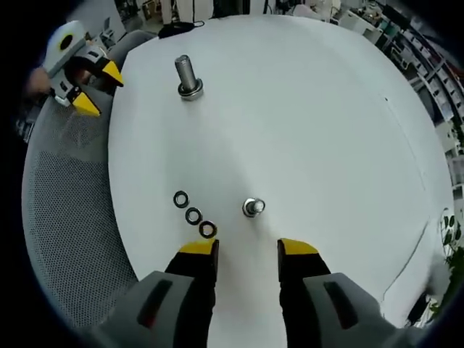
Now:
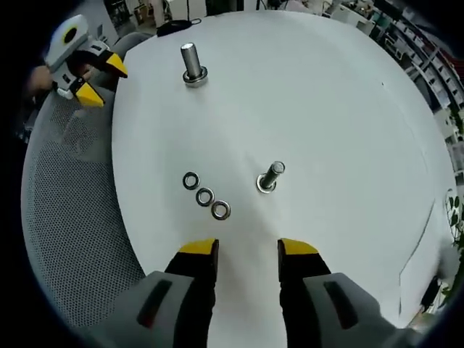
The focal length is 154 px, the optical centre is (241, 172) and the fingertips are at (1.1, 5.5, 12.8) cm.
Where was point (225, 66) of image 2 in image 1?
[223, 76]
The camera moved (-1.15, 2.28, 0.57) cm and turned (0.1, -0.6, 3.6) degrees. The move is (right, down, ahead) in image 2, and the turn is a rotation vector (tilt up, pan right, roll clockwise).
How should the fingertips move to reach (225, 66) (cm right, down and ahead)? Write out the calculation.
In image 1: (223, 76)
Lens distortion: too large to triangulate
Depth ≈ 20.3 cm
Right of the camera ≈ -2.6 cm
Down from the camera ≈ -17.2 cm
From the fingertips = (right, down, depth) - fingertips = (-2.6, -17.2, 20.3) - (1.1, 5.5, 12.8) = (-3.7, -22.7, 7.5) cm
Between the fingers? no
